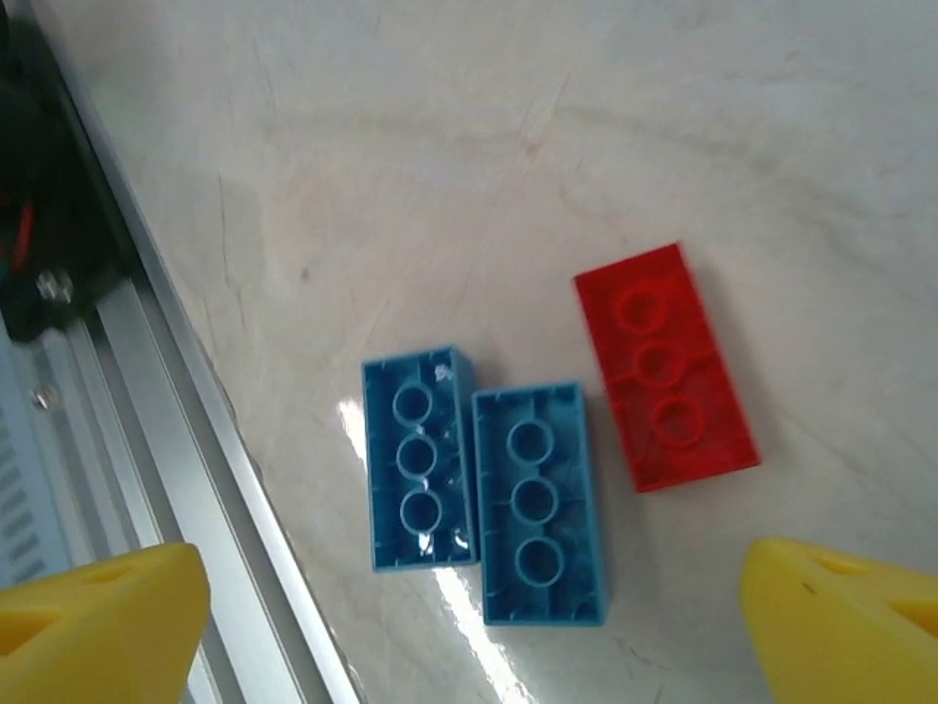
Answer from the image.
Question: With pixel columns counted from the left edge, is the centre column minus the red lego at (682,426)'s column positive or negative?
Answer: negative

Question: Between the small light blue lego at (538,521) and the red lego at (682,426), which has the larger pixel column number, counting from the image's left edge: the red lego at (682,426) or the small light blue lego at (538,521)?
Answer: the red lego

